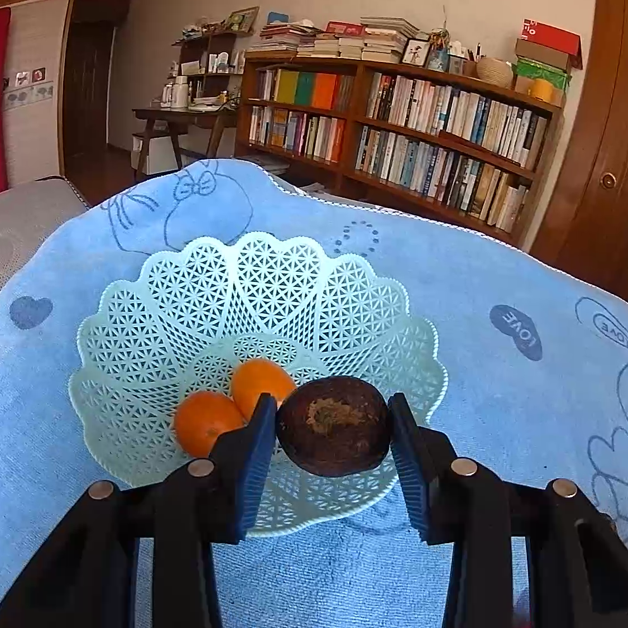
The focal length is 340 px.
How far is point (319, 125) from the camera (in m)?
1.50
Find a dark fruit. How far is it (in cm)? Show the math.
Location: (331, 423)
Endpoints: (277, 430), (387, 423)
Apparent size = sqrt((387 - 277)**2 + (430 - 423)**2) = 110 px
Actual size ~ 3.5 cm
Distance = focal length * actual size / apparent size = 340 * 3.5 / 110 = 10.8 cm
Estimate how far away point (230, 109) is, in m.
1.71
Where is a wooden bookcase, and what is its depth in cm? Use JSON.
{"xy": [340, 176], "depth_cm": 147.1}
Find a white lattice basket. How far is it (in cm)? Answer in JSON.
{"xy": [207, 307], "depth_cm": 25.2}
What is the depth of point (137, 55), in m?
2.69
